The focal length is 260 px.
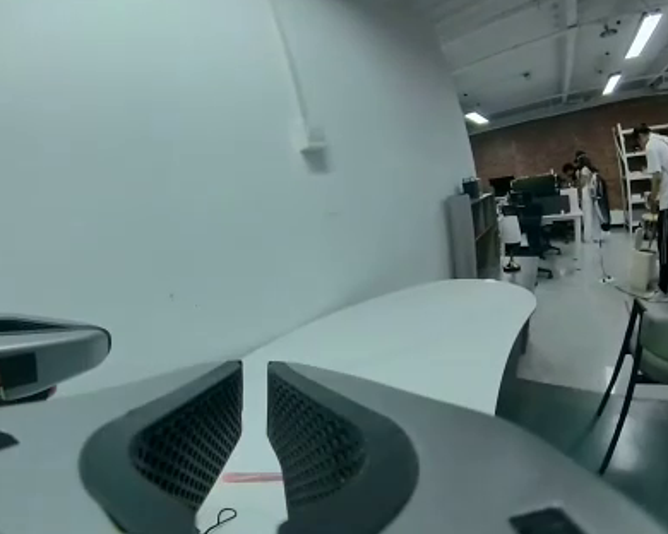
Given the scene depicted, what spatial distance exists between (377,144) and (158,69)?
2.917 ft

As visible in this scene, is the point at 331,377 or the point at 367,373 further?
the point at 367,373

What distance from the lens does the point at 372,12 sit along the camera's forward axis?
1.126m

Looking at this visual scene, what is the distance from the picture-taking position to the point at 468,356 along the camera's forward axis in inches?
22.32

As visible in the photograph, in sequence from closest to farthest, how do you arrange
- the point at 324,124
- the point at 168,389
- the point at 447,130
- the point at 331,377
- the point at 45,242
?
1. the point at 168,389
2. the point at 331,377
3. the point at 45,242
4. the point at 324,124
5. the point at 447,130

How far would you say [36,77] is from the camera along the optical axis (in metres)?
0.226

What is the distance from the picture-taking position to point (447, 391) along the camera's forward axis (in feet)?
1.571

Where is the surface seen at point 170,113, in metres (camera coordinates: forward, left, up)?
(0.473, 0.375, 0.371)

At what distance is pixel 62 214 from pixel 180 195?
10.61 inches

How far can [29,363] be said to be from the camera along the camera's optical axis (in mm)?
74

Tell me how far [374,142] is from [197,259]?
0.870 m

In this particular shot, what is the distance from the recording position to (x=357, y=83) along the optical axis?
984 mm

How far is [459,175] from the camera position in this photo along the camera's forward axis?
6.075 ft

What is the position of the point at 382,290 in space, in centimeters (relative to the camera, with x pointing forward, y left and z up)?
(112.4, -20.4, -9.7)

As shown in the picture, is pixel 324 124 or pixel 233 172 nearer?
pixel 233 172

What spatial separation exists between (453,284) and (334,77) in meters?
0.907

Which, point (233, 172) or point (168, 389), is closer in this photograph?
point (168, 389)

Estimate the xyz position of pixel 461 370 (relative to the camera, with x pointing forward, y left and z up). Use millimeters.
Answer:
(528, -266, -210)

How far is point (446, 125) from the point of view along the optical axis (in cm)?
171.4

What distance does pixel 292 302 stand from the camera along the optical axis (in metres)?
0.782

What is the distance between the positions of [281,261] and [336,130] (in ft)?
1.734

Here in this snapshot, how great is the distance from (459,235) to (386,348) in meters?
1.182

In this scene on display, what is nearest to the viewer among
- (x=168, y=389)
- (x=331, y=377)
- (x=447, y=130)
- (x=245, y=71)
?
(x=168, y=389)
